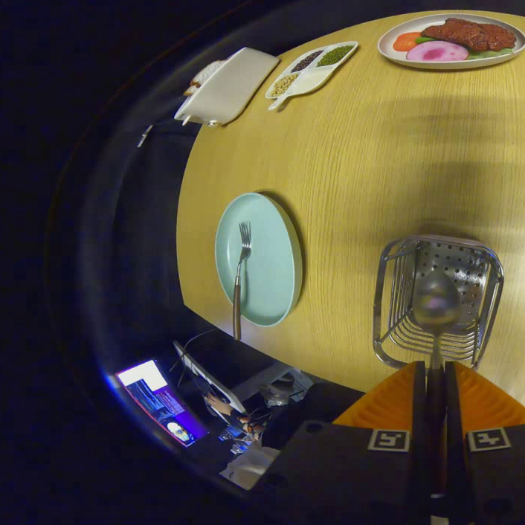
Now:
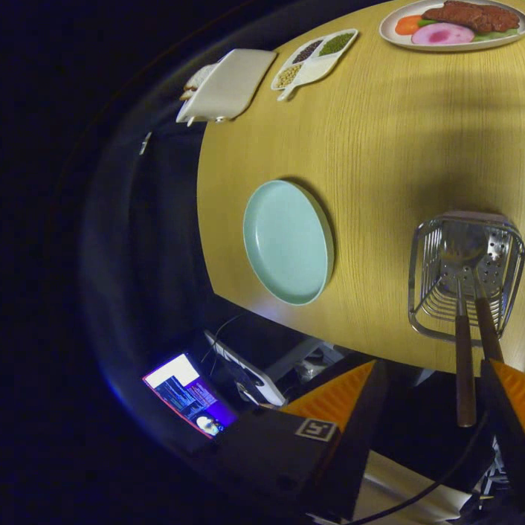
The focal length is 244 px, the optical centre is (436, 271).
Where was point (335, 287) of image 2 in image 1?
[302, 310]
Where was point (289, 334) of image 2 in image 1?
[255, 356]
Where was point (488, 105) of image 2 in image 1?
[473, 127]
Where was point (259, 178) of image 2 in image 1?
[238, 189]
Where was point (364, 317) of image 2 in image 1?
[329, 344]
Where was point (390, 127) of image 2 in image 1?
[371, 146]
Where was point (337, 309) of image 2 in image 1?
[304, 334]
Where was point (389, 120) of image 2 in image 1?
[372, 139]
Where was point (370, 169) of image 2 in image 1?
[347, 188]
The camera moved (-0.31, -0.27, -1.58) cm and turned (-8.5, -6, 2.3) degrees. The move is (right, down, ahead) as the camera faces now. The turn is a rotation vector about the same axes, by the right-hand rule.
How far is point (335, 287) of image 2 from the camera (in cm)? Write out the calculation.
Match in image 1: (302, 310)
Lens distortion: too large to triangulate
Estimated depth ≈ 33.1 cm
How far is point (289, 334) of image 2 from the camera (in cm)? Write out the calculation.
Match in image 1: (255, 356)
Lens distortion: too large to triangulate
Estimated depth ≈ 127.0 cm
